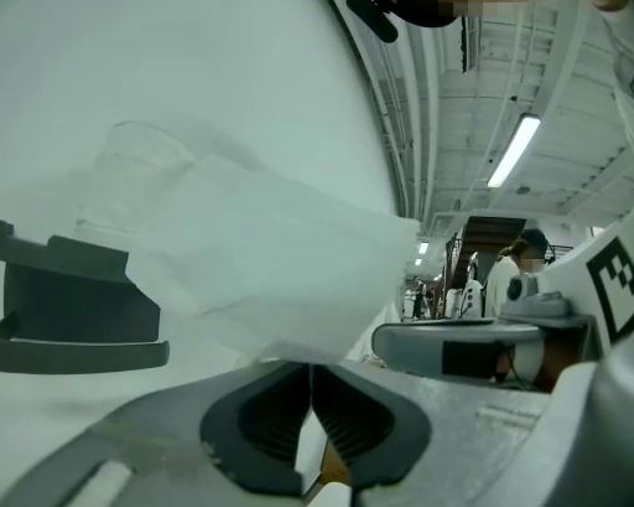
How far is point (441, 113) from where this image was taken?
1.534 m

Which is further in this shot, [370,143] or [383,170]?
[383,170]

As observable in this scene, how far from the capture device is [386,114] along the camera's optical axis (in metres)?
1.315

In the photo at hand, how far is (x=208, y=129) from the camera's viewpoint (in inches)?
8.49

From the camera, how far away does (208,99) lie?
0.678 ft

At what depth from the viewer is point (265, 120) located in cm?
31.7

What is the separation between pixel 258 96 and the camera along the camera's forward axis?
29.3 cm

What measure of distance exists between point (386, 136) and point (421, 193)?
130.5 cm

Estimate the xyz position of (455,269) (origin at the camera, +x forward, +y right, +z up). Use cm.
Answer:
(394.4, 326.8, -36.4)

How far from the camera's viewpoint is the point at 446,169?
2293mm

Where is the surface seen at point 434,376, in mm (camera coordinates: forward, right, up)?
(91, 71, -72)

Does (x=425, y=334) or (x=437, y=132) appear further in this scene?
(x=437, y=132)

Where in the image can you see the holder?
(71, 310)

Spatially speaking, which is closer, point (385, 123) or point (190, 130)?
point (190, 130)

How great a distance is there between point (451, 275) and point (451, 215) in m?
1.789

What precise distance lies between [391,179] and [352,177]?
1.774 m

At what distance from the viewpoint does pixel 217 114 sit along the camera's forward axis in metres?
0.225

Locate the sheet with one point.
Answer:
[264,263]

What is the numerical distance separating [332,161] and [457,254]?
14.954ft
